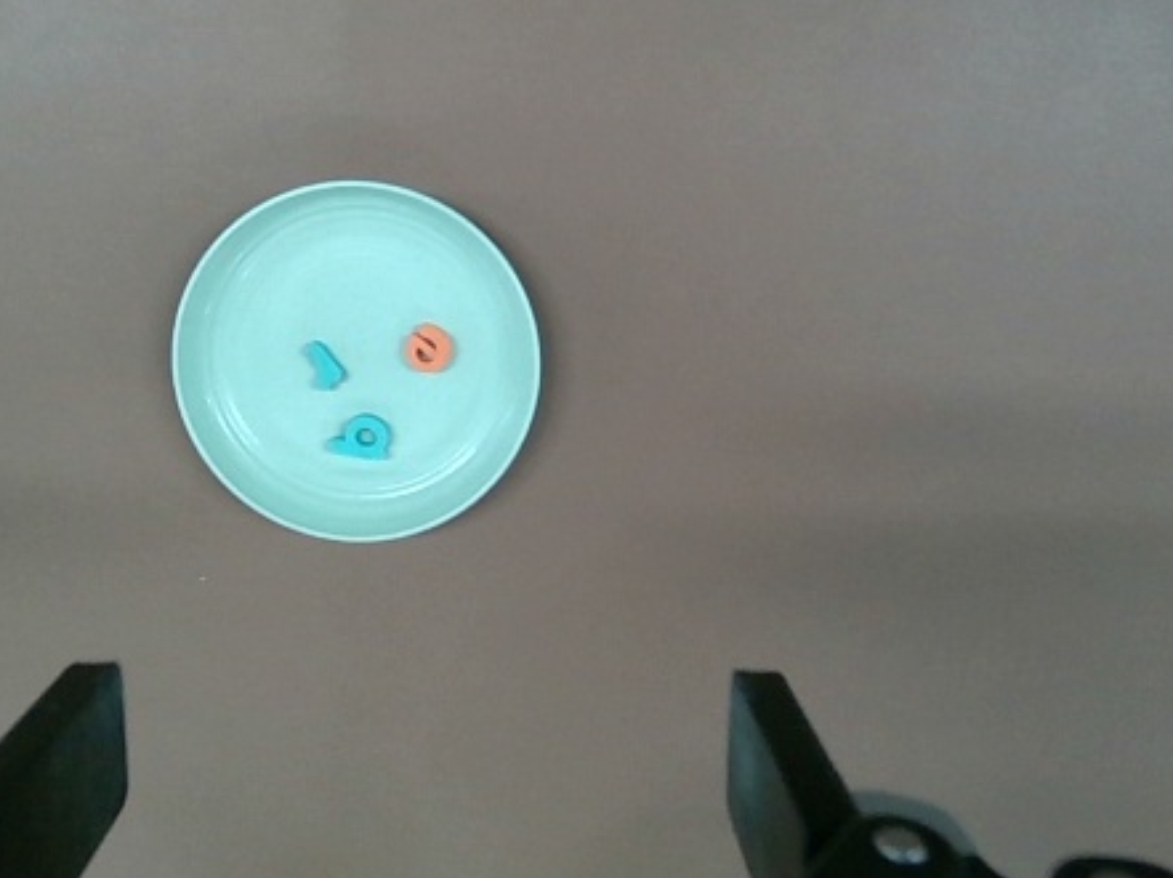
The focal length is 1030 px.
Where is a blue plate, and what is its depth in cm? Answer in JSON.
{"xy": [341, 267], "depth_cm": 56.8}
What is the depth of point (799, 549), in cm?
59.2
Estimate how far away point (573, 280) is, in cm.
57.1
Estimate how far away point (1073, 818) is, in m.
0.613
